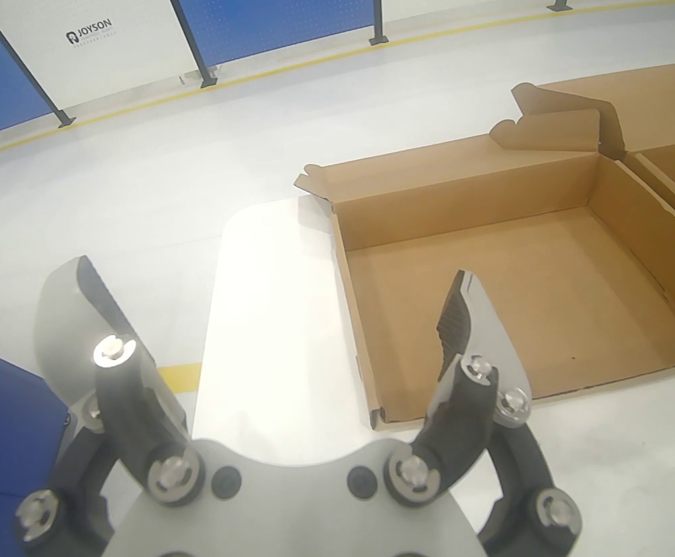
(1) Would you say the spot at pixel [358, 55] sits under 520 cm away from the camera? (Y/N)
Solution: Y
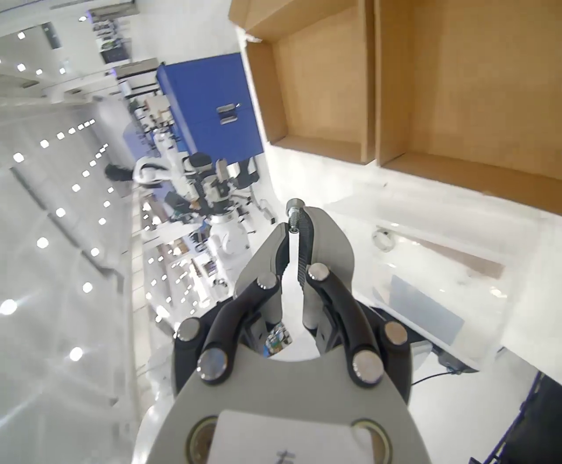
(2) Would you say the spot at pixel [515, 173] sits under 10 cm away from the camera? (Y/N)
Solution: N
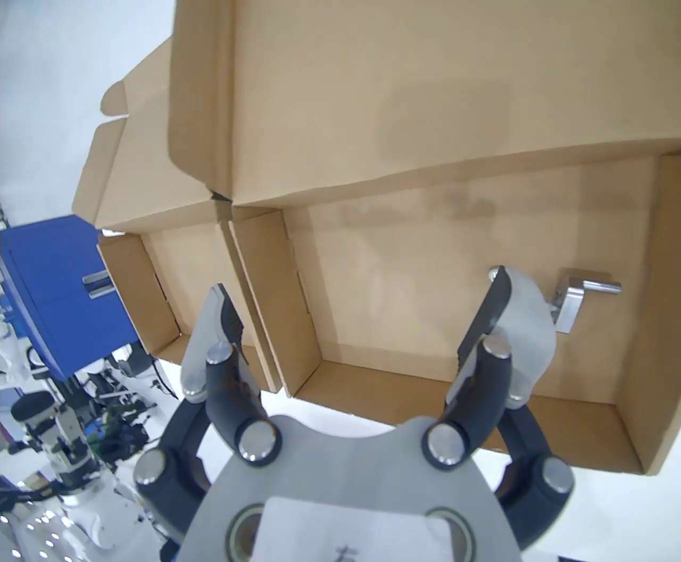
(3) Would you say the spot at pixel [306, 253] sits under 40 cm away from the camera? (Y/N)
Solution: Y
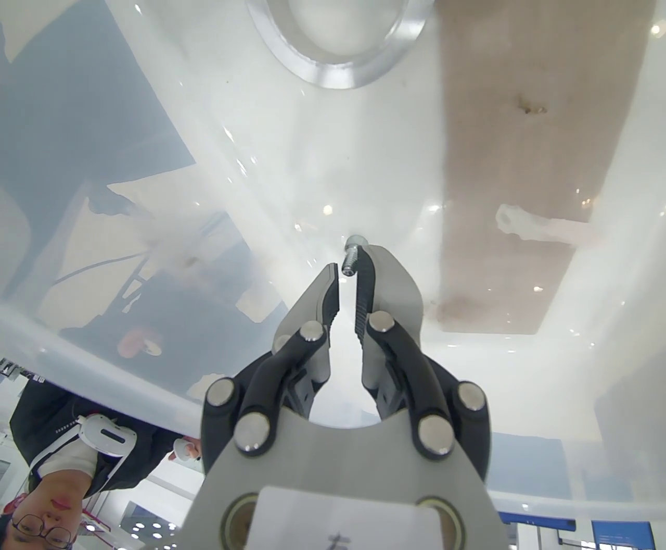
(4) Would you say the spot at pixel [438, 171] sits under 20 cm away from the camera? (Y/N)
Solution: Y
